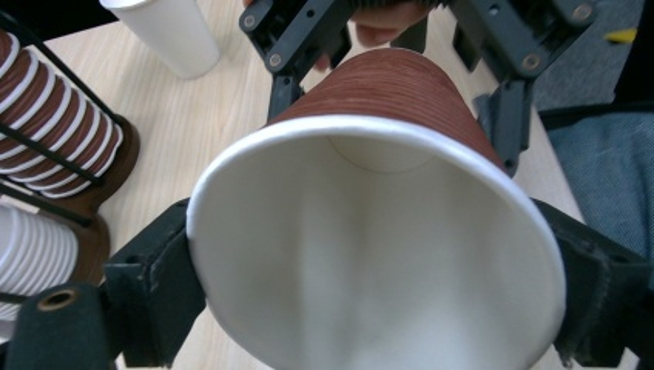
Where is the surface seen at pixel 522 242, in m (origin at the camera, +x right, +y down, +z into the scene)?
(0.040, 0.012, 0.069)

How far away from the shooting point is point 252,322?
8.2cm

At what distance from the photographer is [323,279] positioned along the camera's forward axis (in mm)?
99

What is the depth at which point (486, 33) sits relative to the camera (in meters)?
0.118

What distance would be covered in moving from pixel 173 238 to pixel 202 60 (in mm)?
311

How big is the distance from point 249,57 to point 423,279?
310mm

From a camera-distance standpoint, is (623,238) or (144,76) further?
(144,76)

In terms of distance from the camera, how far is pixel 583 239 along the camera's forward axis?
6.3cm

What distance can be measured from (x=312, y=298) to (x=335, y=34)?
0.356 ft

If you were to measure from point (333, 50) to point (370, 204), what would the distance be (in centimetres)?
7.4

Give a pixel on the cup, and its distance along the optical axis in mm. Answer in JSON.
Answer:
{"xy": [386, 255], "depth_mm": 111}

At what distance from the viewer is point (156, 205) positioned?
0.918 feet

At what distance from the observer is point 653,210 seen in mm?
246

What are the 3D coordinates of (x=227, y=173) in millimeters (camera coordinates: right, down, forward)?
(-20, -2, 66)

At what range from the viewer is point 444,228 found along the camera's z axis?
0.102m

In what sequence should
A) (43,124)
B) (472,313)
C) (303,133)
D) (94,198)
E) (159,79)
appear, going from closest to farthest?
(303,133), (472,313), (43,124), (94,198), (159,79)

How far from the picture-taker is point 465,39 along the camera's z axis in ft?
0.474

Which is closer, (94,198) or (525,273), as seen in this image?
(525,273)
